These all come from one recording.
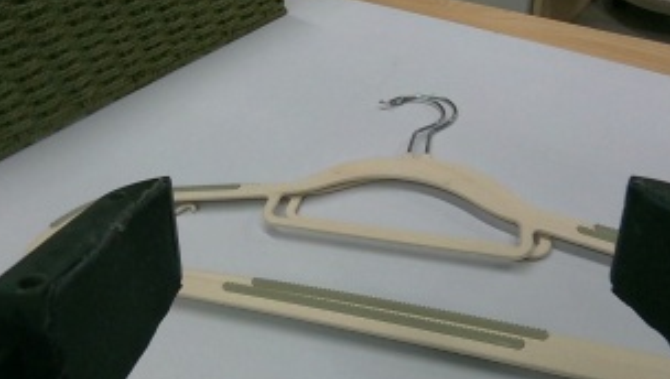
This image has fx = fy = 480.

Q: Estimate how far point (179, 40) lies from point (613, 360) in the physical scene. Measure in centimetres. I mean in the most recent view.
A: About 41.7 cm
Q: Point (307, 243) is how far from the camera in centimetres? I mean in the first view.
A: About 27.9 cm
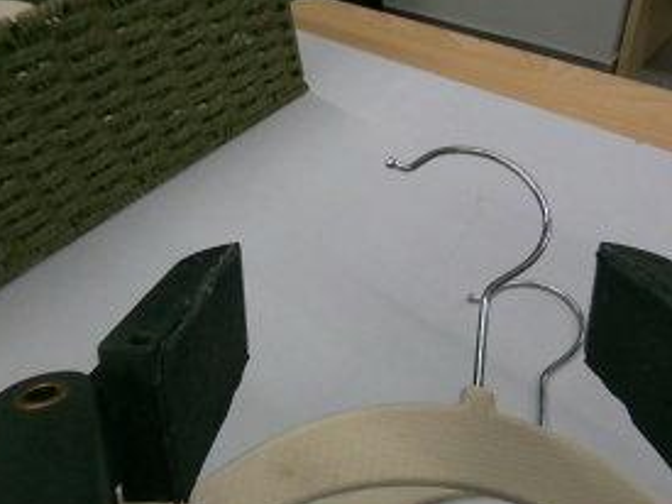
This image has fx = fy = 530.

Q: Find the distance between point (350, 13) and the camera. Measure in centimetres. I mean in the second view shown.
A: About 52.5 cm
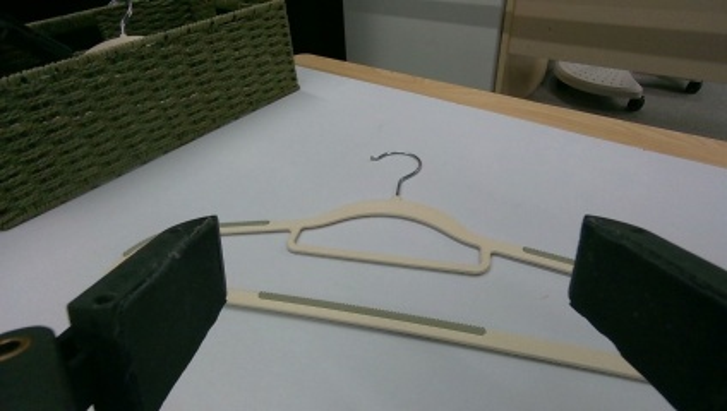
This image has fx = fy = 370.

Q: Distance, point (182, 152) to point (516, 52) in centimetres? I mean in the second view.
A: About 28.3 cm
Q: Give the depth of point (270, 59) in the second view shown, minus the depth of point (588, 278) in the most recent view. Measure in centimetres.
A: 27.5 cm
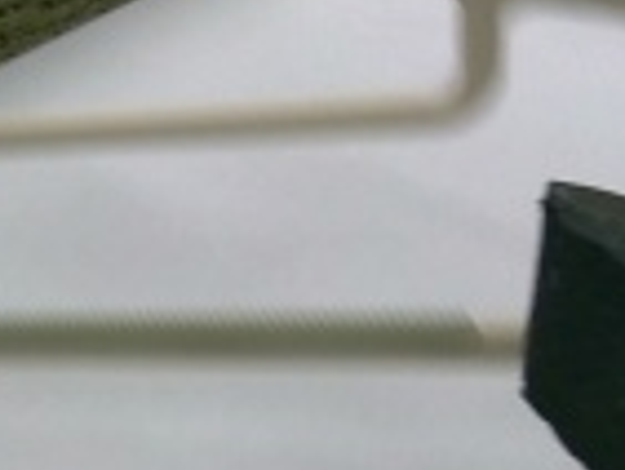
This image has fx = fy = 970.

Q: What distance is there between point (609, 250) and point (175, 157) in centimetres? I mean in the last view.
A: About 30.5 cm
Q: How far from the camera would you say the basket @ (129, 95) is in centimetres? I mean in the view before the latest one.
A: About 37.7 cm
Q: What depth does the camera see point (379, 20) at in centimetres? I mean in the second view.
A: About 50.4 cm
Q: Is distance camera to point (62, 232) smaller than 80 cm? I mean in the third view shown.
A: Yep
